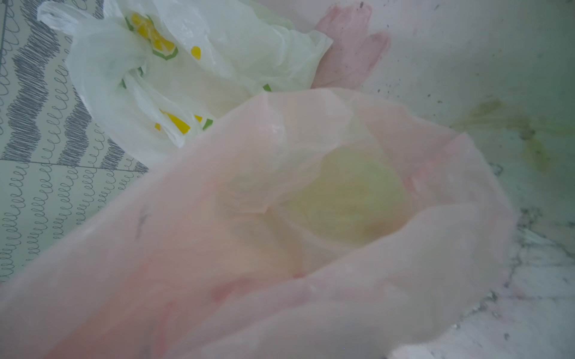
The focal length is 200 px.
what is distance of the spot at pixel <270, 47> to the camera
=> 0.209 metres.
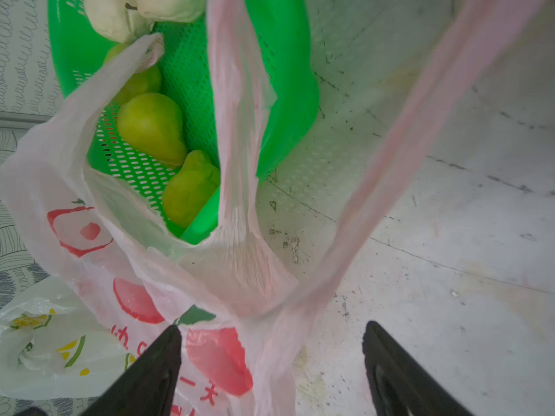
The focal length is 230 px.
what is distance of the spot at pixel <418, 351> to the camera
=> 0.178 metres.
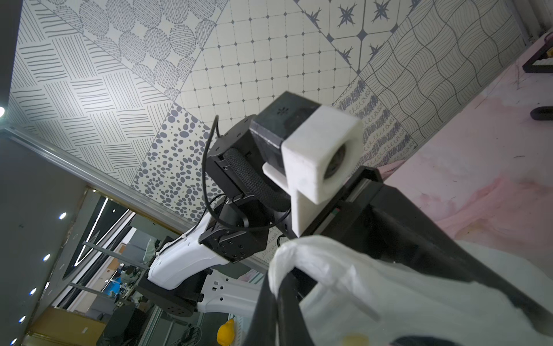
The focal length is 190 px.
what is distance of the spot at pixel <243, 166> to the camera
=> 0.170 metres.
